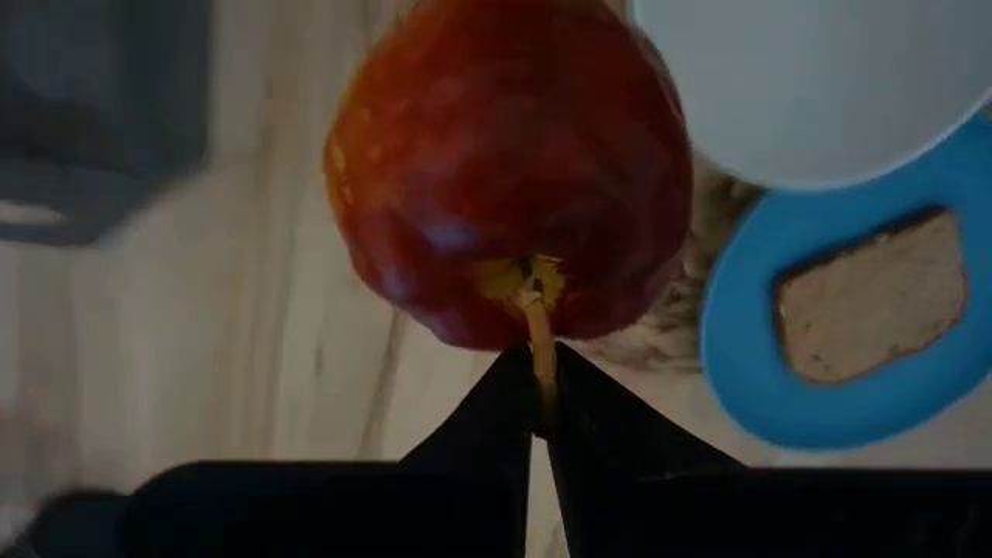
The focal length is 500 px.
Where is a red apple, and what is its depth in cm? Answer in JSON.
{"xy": [504, 171], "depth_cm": 8.8}
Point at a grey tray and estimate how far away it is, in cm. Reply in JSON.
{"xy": [93, 107], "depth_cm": 24.0}
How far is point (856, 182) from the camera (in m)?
0.197
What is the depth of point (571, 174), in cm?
9.0
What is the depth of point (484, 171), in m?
0.088
